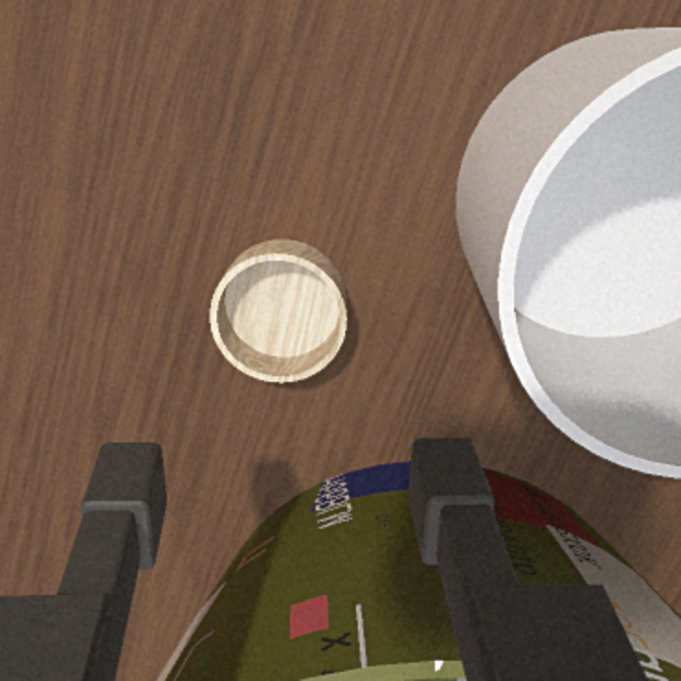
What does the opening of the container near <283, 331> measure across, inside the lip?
0.032 m
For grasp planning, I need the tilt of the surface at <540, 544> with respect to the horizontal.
78°
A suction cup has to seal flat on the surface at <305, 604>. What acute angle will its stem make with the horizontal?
10°
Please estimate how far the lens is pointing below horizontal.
68°
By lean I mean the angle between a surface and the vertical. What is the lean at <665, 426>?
0°
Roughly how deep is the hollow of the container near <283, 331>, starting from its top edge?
0.013 m
